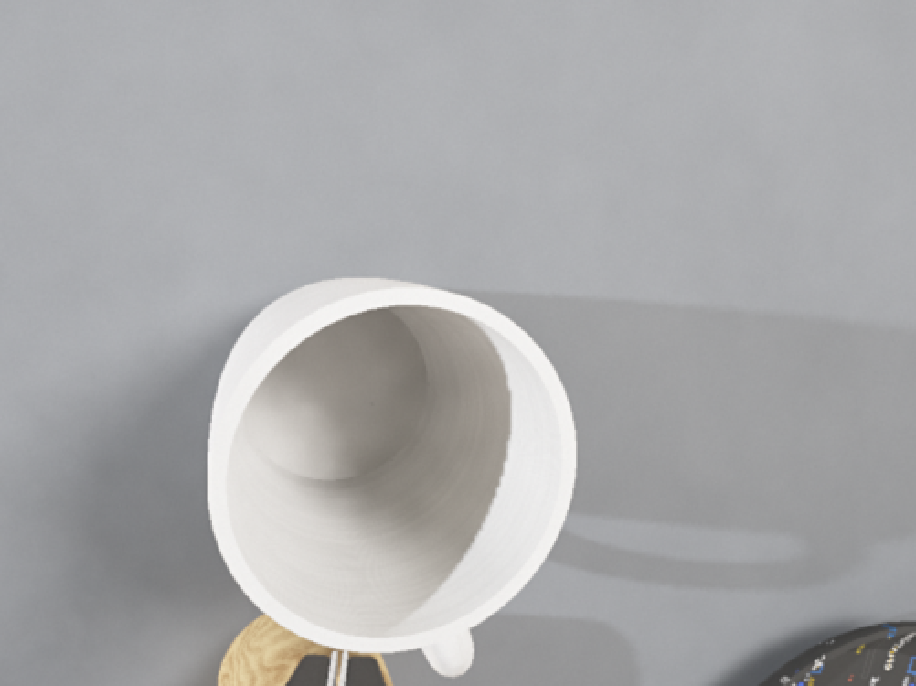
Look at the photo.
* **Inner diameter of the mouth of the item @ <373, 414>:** 7 cm
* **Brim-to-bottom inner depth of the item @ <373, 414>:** 8 cm
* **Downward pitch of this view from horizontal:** 69 degrees
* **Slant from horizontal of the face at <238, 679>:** 90 degrees
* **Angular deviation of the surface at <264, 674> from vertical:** 0 degrees
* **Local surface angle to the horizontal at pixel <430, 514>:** 86 degrees
